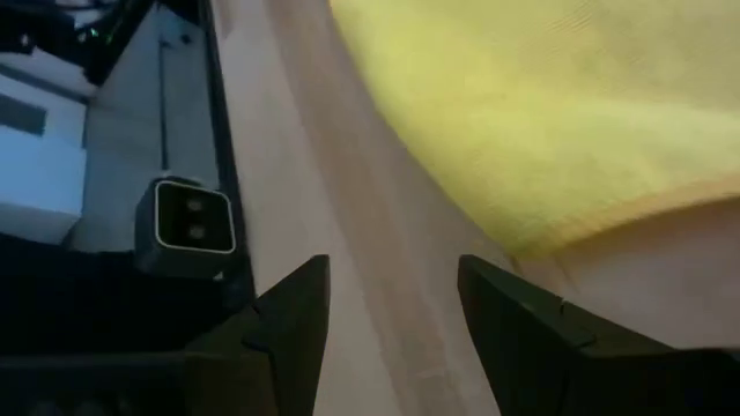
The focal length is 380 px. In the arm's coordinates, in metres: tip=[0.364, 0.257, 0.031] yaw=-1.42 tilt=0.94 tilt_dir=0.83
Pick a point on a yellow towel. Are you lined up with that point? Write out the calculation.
Yellow towel: pixel (559, 102)
Spot straight below the gripper: (466, 283)
Error right in the image ≈ 0.040 m
Error up in the image ≈ 0.059 m
Image right, in the arm's axes = (cos(yaw), sin(yaw)) = (cos(-1.42), sin(-1.42)) = (0.150, -0.989)
Image up, in the arm's axes = (-sin(yaw), cos(yaw)) = (0.989, 0.150)
Move = error right * image right + error up * image up = 0.040 * (0.150, -0.989) + 0.059 * (0.989, 0.150) = (0.064, -0.031) m
New position = tip + move = (0.364, 0.257) + (0.064, -0.031) = (0.428, 0.226) m
Distance to move = sqrt(0.064^2 + (-0.031)^2) = 0.071 m
Lined up (within 0.02 m)? 0.071 >= 0.02, so no
